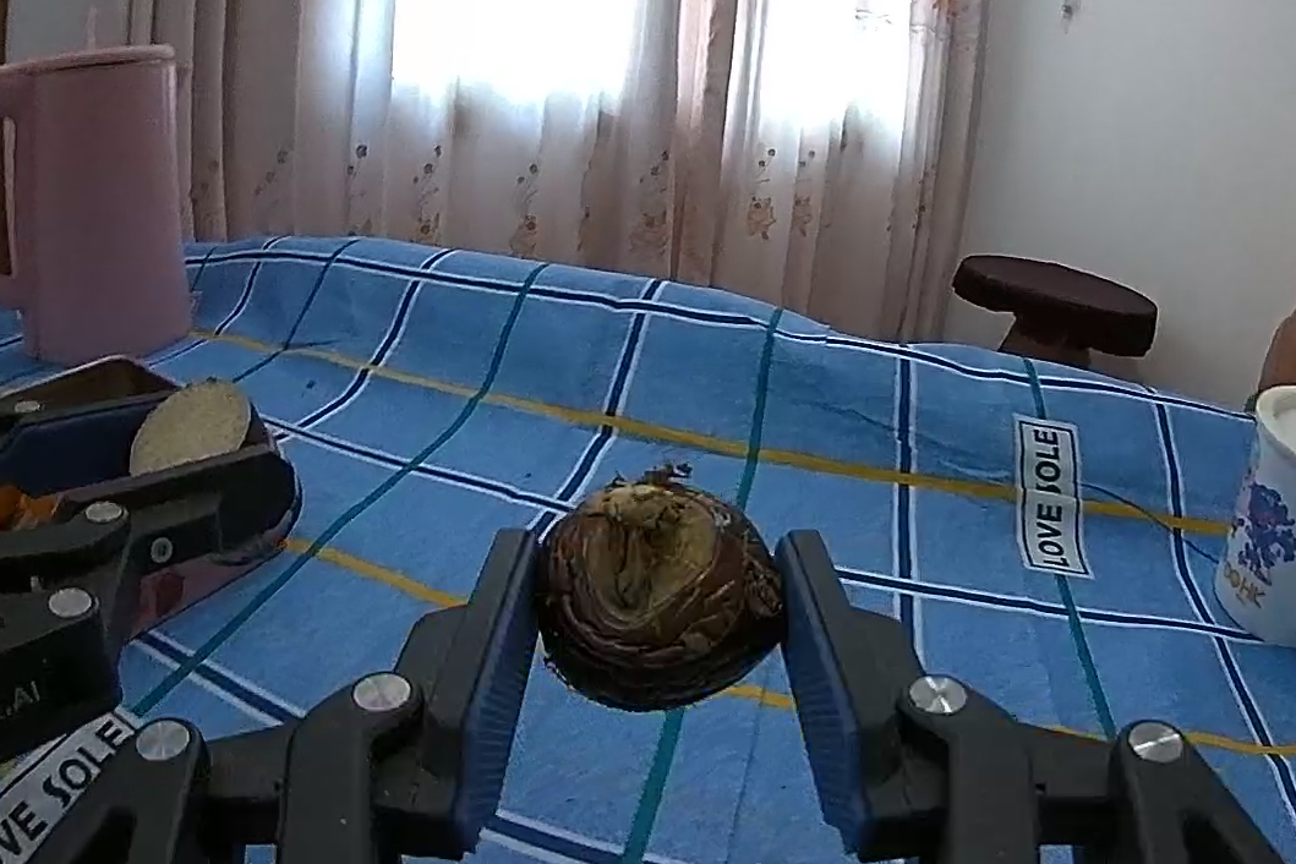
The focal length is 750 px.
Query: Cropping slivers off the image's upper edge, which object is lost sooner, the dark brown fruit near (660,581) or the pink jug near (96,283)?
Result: The pink jug
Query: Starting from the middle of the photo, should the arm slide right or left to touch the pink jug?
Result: Left
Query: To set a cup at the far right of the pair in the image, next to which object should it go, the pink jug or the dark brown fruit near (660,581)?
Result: The dark brown fruit
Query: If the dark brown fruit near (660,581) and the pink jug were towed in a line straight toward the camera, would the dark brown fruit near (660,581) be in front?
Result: Yes
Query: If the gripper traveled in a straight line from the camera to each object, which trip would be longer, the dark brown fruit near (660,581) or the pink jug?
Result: The pink jug
